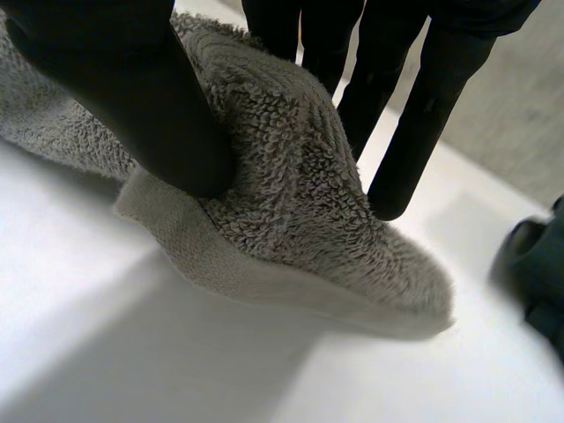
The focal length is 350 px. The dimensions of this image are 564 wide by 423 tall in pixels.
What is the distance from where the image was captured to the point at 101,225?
169mm

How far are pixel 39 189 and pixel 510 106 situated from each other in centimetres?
63.2

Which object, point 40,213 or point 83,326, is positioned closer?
point 83,326

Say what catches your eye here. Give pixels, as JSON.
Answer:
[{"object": "towel", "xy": [291, 204]}]

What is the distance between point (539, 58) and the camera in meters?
0.506

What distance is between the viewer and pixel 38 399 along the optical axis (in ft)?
0.373

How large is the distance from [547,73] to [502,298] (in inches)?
16.43

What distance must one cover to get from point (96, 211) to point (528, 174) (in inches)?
25.34

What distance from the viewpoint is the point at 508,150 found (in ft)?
1.867

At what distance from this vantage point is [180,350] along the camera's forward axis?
5.60 inches

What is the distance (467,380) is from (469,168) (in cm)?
44.3

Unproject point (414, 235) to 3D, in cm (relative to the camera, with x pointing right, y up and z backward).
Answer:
(11.7, -2.3, -29.9)

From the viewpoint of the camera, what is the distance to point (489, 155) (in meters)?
0.585

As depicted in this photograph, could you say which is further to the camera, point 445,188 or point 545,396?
point 445,188

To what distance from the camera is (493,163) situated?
58.6 centimetres

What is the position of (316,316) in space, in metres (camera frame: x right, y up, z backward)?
(0.020, -0.057, -0.184)

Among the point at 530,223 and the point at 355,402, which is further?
the point at 530,223

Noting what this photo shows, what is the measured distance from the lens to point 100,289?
14.6cm
